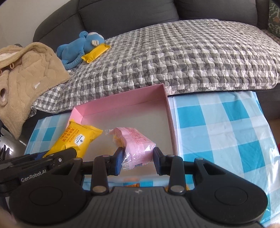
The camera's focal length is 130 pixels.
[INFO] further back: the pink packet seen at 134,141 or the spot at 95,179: The pink packet seen at 134,141.
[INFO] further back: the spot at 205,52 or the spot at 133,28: The spot at 133,28.
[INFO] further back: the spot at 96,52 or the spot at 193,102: The spot at 96,52.
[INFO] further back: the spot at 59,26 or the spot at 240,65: The spot at 59,26.
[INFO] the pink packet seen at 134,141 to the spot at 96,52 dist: 510 millimetres.
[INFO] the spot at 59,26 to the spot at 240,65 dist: 1061 millimetres.
